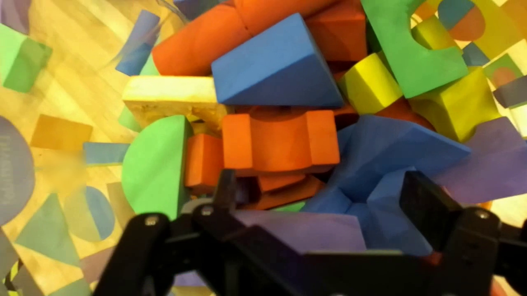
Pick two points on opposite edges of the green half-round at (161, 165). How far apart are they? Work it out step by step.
Real size: about 4.3 cm
Edge pixels: (123, 162), (183, 168)
Size in pixels = sqrt((183 - 123)^2 + (168 - 162)^2) = 60 px
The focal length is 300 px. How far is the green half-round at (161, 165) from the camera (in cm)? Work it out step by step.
Depth = focal length * real size / size in pixels = 300 * 4.3 / 60 = 21.5 cm
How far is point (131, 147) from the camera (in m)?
0.215
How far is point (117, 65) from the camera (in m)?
0.362
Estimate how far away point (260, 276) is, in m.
0.081
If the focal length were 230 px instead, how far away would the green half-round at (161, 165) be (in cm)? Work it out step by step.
Depth = focal length * real size / size in pixels = 230 * 4.3 / 60 = 16.5 cm
